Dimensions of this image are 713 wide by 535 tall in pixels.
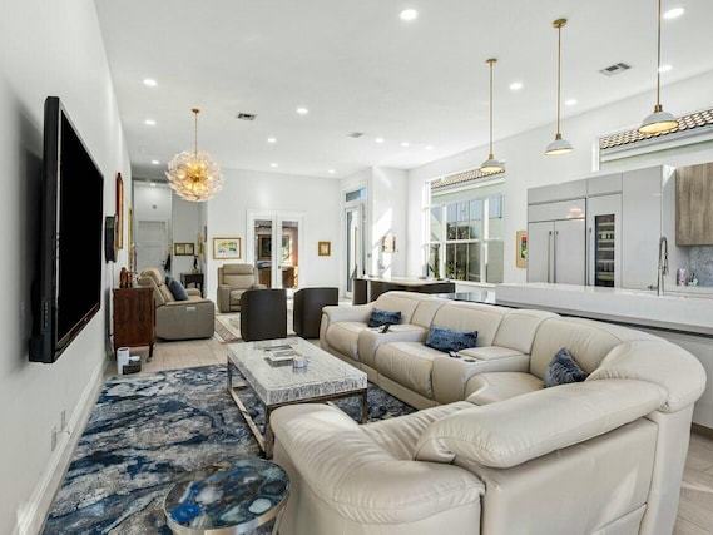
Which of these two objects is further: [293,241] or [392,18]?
[293,241]

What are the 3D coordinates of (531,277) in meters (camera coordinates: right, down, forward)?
(2.55, 0.14, 6.17)

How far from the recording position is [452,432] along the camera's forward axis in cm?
122

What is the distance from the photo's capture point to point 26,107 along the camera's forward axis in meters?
1.85

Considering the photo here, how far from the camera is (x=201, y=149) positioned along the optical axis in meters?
8.26

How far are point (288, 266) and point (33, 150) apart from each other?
29.3ft

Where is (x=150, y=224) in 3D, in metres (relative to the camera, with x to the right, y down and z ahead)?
(-5.92, -1.23, 12.27)

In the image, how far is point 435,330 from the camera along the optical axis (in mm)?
3669

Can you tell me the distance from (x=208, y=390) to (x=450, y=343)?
86.9 inches

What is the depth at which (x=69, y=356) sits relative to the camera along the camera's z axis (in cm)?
281

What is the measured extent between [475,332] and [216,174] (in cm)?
481

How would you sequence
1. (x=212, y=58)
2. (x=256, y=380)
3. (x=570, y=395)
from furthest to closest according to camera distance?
1. (x=212, y=58)
2. (x=256, y=380)
3. (x=570, y=395)

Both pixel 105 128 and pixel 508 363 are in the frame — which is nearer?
pixel 508 363

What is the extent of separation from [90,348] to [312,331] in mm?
2927

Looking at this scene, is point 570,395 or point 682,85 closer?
point 570,395

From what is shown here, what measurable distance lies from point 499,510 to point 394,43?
4.12 m

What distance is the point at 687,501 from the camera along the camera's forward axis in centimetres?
220

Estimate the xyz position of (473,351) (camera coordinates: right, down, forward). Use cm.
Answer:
(85, 61, 308)

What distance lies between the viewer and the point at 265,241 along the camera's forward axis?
10557 millimetres

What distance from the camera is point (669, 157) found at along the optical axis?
5146 mm

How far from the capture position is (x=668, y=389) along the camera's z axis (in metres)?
1.56

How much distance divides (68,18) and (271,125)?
423 cm

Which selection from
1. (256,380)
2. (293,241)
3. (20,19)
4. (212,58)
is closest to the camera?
(20,19)
